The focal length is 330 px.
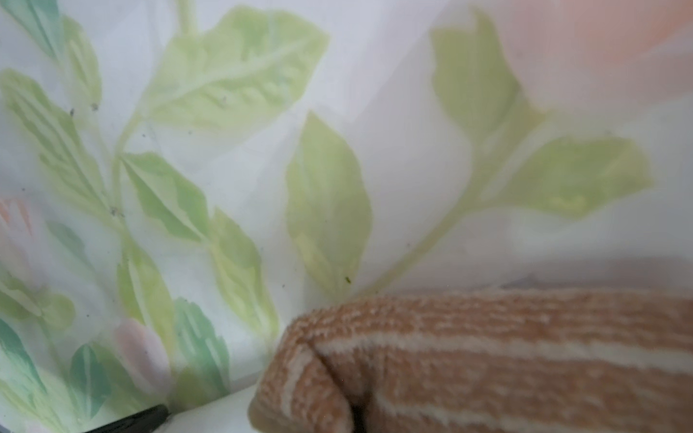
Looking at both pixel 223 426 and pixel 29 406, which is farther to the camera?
pixel 29 406

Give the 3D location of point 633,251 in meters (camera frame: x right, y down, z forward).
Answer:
(0.064, 0.007, 0.074)

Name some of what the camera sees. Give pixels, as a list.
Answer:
- brown striped cloth (530, 382)

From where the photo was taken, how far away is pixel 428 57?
0.07m

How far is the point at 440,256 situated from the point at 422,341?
2.1 centimetres

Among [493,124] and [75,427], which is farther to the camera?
[75,427]

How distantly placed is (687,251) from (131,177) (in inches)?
6.07

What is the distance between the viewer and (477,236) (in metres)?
0.08

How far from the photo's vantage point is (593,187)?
73 millimetres

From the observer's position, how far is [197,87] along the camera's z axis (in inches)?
3.68

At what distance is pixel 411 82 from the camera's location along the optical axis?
3.01 inches

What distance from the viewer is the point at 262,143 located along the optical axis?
0.303 ft

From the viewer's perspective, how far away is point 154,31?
91 mm

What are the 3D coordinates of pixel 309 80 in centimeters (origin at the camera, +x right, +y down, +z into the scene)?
(-1.0, -3.2, 8.3)

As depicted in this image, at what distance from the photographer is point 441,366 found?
0.07m

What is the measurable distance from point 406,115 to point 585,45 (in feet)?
0.12

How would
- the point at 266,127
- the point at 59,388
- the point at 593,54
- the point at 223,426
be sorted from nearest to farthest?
the point at 593,54
the point at 266,127
the point at 223,426
the point at 59,388
